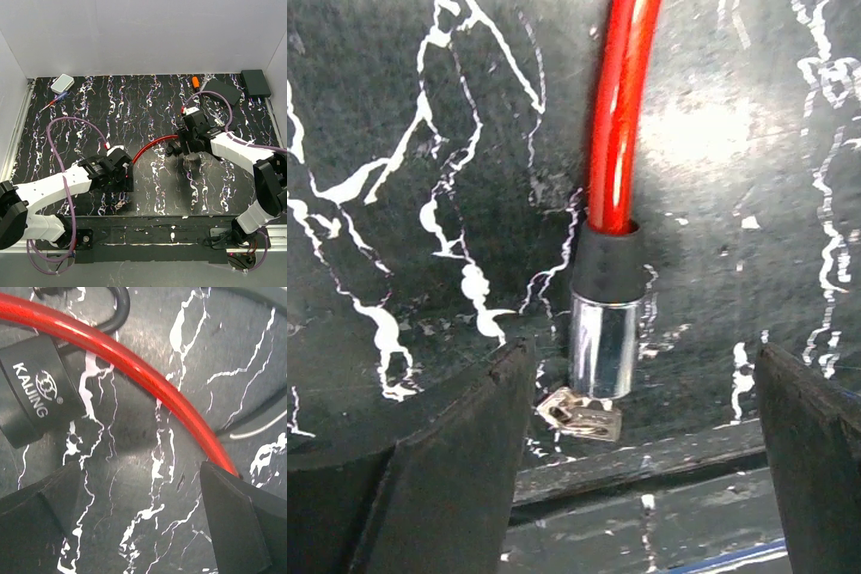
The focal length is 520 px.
[INFO] the point at (448, 221)/the point at (560, 397) farther from lens: the point at (560, 397)
[INFO] camera-to-silver pin seen at (606, 345) distance: 17 cm
[INFO] camera-to-point at (352, 476) distance: 6 cm
[INFO] farther target (the point at (693, 73), the point at (299, 315)): the point at (299, 315)
[INFO] Euclidean the silver pin seen at (606, 345)–the point at (448, 221): 6 cm
[INFO] the point at (671, 461) range from camera: 23 cm
[INFO] the point at (602, 525) camera distance: 25 cm
